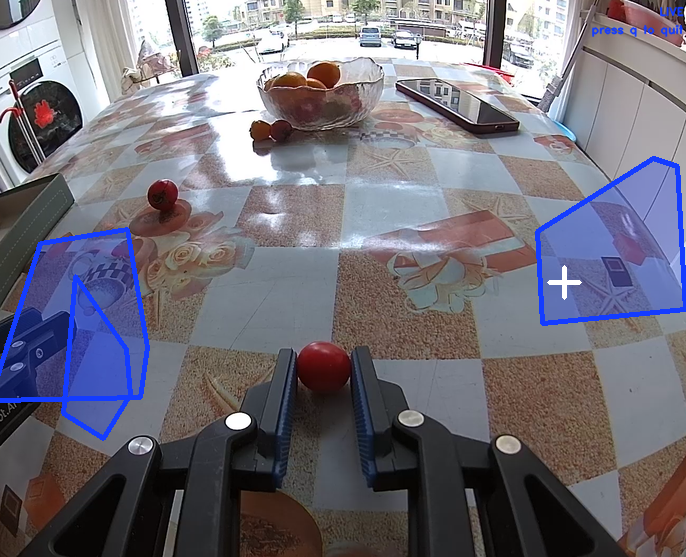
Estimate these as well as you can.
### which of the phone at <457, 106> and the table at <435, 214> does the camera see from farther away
the phone

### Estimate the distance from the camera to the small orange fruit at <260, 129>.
approximately 26.5 cm

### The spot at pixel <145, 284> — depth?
approximately 16.2 cm

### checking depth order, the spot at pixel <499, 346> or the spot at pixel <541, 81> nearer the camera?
the spot at pixel <499, 346>

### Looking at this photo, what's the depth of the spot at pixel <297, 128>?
approximately 27.5 cm

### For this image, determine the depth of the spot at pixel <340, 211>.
approximately 19.7 cm

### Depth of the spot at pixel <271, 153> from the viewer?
approximately 25.3 cm

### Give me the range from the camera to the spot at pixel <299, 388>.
approximately 12.4 cm

